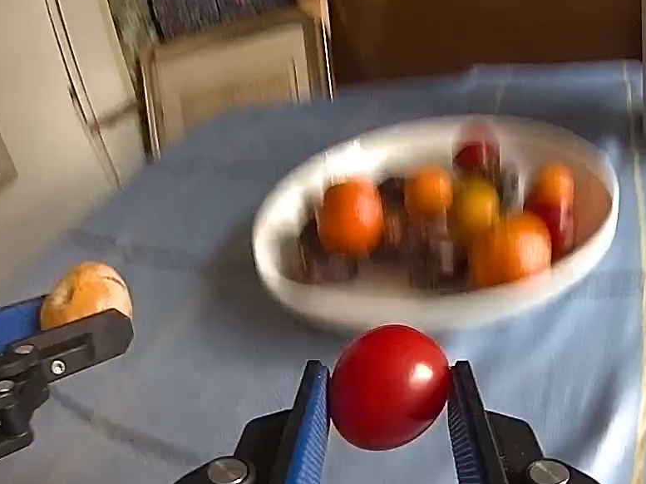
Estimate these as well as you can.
Measure the width of the small glossy red tomato at [388, 387] from the image. Roughly is fine.
Answer:
About 0.03 metres across.
What depth does the camera see the small glossy red tomato at [388, 387] at? Roughly is fine.
Answer:
0.11 metres.
How far off is the white plate at [375, 147] from the small glossy red tomato at [388, 387]? Roughly is fine.
Answer:
It's about 0.36 metres.
